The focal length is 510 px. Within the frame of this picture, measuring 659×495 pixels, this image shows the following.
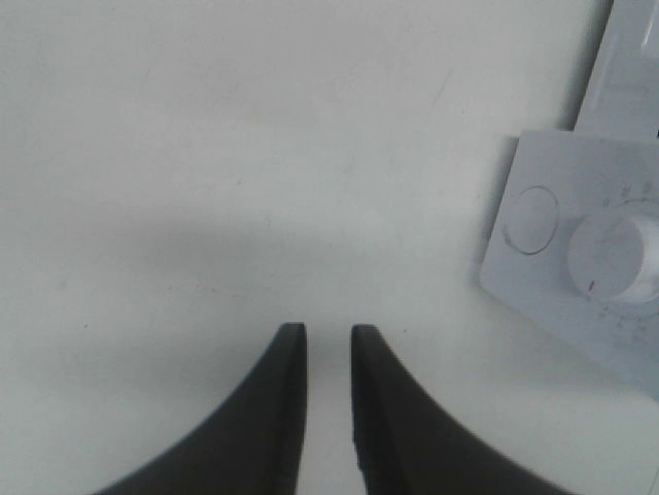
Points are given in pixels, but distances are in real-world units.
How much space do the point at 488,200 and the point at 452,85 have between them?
7.5 centimetres

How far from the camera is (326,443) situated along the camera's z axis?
32.7 cm

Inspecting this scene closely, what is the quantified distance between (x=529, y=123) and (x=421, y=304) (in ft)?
0.420

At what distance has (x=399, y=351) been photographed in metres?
0.326

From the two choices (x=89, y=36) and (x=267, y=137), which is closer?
(x=89, y=36)

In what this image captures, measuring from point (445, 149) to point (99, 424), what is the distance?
0.798 feet

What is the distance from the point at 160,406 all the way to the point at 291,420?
9.28 inches

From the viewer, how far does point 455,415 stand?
13.95 inches

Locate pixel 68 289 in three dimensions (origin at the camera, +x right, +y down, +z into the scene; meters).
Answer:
(-0.128, 0.030, 0.255)

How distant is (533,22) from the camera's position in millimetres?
295

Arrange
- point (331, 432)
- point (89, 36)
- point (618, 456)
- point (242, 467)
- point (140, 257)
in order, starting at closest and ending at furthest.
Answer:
point (242, 467), point (89, 36), point (140, 257), point (331, 432), point (618, 456)

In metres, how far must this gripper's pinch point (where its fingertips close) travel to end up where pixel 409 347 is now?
0.218

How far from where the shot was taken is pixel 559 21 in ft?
0.980

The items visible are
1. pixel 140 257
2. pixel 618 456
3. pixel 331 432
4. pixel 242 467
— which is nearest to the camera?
pixel 242 467

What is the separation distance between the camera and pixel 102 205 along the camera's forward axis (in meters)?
0.250

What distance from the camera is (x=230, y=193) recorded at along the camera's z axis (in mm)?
267

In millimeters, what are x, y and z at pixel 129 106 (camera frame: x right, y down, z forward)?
(-94, -57, 242)

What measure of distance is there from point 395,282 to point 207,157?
5.26 inches

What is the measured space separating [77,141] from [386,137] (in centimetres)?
15.5

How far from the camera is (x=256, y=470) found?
0.210 ft

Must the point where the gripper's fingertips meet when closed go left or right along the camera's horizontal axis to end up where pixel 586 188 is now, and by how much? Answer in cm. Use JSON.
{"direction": "right", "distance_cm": 12.1}

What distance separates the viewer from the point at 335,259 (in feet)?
0.970

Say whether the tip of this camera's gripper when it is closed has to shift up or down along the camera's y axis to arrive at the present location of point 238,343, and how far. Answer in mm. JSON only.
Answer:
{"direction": "down", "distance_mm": 34}

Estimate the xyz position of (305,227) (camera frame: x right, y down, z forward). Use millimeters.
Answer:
(-14, 0, 285)

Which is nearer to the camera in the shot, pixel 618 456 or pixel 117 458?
pixel 117 458

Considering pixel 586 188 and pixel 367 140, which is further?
pixel 367 140

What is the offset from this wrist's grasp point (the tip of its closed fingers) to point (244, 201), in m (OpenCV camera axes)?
(-0.045, -0.045, 0.150)
